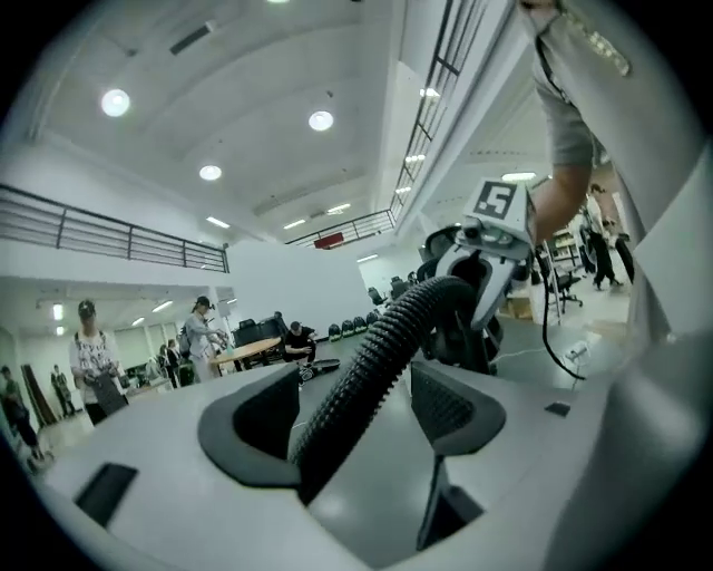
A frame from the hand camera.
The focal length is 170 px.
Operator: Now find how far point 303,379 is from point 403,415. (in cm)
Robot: ~169.2 centimetres.
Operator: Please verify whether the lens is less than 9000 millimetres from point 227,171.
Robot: Yes.
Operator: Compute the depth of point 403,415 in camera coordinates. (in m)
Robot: ~1.123 metres.
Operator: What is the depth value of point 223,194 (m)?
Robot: ~4.796 metres.
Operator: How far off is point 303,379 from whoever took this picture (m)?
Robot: ~2.274 metres.
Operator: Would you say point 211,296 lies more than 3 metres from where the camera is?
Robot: Yes.
